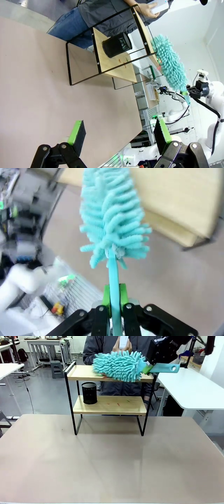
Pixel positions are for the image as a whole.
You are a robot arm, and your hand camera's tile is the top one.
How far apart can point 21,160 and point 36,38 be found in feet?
1.467

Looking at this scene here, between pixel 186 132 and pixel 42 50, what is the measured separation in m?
2.706

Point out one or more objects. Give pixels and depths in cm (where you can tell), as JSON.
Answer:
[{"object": "duster", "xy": [171, 66], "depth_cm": 47.5}, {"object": "shelf", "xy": [115, 66]}]

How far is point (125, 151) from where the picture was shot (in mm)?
1038

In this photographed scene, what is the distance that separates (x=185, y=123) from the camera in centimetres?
372.6

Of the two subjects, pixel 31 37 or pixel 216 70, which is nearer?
pixel 31 37

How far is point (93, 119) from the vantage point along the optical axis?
59.5cm

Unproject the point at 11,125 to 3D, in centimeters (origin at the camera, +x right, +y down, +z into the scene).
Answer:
(-28.7, 9.9, 26.1)

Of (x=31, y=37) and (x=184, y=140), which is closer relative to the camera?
(x=31, y=37)

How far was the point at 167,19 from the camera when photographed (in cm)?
259.5

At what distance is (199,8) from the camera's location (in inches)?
80.84

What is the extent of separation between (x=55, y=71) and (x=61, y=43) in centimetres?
16.1

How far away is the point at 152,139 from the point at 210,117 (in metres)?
2.729

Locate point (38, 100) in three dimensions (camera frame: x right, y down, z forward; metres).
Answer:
(-0.253, 0.034, 0.369)

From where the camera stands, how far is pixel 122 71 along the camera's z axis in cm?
63.5

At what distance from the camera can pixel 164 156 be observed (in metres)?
0.080

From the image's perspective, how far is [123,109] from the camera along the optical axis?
94.9 centimetres

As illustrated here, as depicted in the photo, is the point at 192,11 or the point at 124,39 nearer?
the point at 124,39
